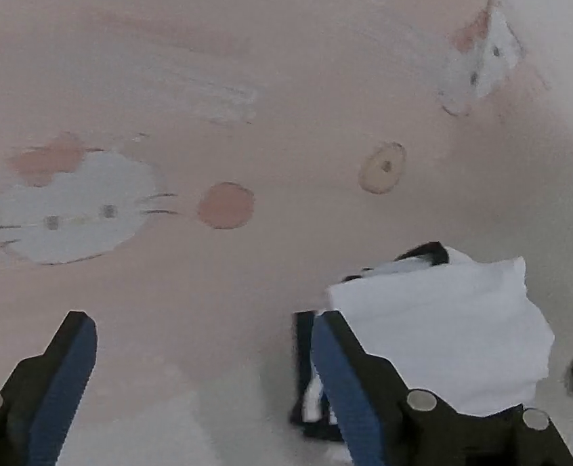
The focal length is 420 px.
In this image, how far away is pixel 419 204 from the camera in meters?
0.605

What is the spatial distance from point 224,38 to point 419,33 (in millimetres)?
262

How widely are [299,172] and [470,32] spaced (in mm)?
319

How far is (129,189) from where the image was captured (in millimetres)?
404

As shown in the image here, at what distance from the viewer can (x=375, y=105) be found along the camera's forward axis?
1.633 feet

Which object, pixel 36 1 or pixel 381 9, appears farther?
pixel 381 9

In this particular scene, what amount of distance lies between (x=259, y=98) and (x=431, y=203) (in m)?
0.321

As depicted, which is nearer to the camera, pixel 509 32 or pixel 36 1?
pixel 36 1

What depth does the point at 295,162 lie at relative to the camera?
1.629ft

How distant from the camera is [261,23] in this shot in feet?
1.204

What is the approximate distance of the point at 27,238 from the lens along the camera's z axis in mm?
370

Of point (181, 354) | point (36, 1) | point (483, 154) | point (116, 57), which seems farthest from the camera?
point (483, 154)

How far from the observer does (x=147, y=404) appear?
37.2 cm

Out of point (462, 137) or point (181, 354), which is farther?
point (462, 137)

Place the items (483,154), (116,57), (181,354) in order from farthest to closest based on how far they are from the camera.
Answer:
(483,154), (181,354), (116,57)

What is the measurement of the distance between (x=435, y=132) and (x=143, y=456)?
53.2cm

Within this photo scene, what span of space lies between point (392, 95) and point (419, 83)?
0.047 m

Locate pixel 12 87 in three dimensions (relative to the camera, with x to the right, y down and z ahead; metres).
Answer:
(-0.221, -0.120, 0.275)

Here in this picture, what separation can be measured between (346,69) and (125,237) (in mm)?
314

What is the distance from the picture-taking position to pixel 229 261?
0.517 m

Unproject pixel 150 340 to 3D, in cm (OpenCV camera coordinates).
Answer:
(-14.1, 11.6, 41.9)

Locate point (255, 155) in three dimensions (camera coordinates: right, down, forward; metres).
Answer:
(-0.034, -0.086, 0.461)

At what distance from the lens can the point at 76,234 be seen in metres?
0.401
